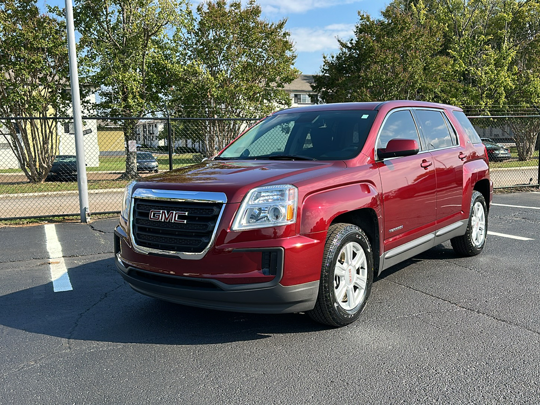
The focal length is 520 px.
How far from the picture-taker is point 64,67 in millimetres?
20046

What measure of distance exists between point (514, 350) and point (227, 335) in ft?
6.81

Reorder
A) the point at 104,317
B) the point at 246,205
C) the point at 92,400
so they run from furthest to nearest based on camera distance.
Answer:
the point at 104,317
the point at 246,205
the point at 92,400

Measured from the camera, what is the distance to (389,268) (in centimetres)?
590

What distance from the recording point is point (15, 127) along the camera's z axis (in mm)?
23106

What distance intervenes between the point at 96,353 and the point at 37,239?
521 centimetres

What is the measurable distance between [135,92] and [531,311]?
18.0 meters

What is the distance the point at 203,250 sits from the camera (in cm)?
363

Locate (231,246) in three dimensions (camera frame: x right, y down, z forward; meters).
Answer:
(-0.26, 0.30, 3.56)

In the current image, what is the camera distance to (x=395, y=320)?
13.8 feet

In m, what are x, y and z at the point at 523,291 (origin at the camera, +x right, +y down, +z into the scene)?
(2.44, 0.86, 4.91)

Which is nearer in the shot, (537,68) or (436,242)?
(436,242)

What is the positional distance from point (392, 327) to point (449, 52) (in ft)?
80.9

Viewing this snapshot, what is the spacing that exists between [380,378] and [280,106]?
88.4ft

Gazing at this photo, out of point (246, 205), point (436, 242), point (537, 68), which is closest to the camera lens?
point (246, 205)

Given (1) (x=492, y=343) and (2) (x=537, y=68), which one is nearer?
(1) (x=492, y=343)

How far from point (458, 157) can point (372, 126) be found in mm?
1599

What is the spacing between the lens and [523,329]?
12.9ft

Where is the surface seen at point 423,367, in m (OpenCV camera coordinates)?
(1.00, 1.07, 3.34)

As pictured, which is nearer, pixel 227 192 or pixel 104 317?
pixel 227 192

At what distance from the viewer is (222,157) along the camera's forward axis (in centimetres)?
526

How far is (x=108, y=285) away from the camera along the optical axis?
214 inches

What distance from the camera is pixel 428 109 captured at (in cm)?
570
